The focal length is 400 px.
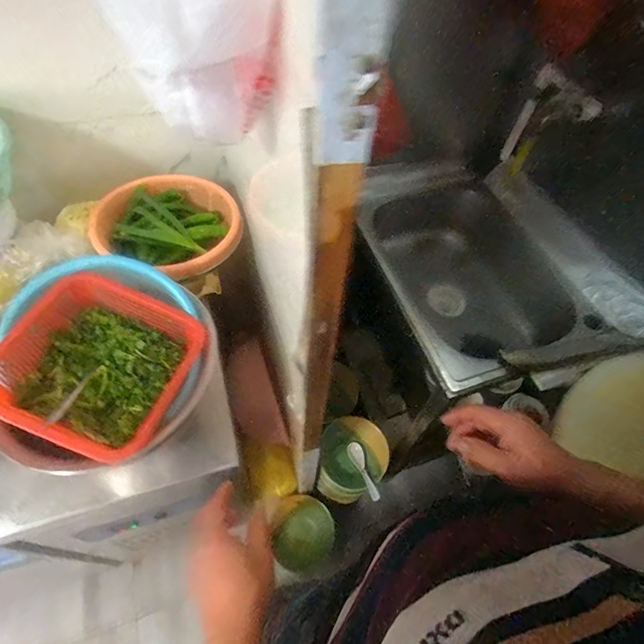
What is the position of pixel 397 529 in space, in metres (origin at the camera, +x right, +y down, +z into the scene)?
(0.081, 0.222, 0.441)

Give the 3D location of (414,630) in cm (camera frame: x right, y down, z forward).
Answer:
(5.2, 17.2, 23.2)

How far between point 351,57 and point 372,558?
1.504 ft

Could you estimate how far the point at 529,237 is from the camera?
1037mm

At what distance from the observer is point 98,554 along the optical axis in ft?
3.112

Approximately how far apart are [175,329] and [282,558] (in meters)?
0.943

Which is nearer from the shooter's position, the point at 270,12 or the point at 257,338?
the point at 270,12

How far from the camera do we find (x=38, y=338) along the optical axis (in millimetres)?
556

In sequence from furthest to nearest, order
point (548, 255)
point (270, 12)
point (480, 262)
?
point (480, 262), point (548, 255), point (270, 12)

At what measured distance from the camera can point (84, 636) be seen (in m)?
1.264

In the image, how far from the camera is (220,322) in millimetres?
1084

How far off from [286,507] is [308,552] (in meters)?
0.144

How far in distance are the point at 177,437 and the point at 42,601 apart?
1.053 meters

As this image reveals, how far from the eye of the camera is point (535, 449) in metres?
0.429

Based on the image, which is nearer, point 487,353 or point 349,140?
point 349,140

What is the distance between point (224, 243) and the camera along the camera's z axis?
2.356 ft

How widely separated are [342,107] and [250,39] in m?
0.081

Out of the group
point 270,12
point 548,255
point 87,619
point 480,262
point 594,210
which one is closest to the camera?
point 270,12

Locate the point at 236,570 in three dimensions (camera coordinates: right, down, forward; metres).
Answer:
(-0.079, 0.228, 0.382)

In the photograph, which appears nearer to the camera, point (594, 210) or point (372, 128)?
point (372, 128)

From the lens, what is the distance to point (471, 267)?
1.164m

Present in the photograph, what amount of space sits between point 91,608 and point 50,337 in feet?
3.646

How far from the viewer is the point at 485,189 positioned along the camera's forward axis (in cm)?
107.0
